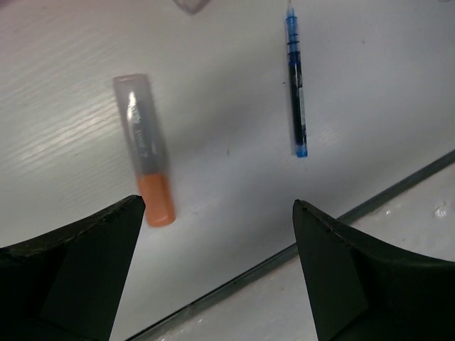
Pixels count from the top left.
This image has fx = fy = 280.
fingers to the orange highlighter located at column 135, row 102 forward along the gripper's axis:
0.09 m.
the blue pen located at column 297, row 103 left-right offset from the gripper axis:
0.06 m to the right.
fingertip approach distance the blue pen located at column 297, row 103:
0.11 m.
